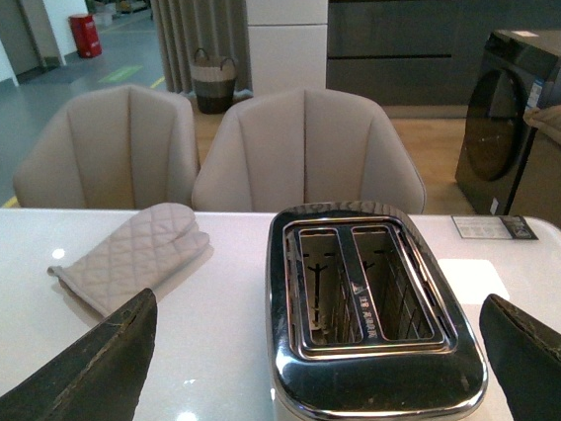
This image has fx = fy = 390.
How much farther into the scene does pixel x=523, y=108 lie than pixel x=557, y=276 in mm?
1079 mm
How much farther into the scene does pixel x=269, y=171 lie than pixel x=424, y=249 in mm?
539 mm
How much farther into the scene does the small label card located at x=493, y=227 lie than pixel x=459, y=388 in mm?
473 mm
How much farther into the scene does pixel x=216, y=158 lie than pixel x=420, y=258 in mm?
495 mm
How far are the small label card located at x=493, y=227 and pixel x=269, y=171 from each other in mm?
480 mm
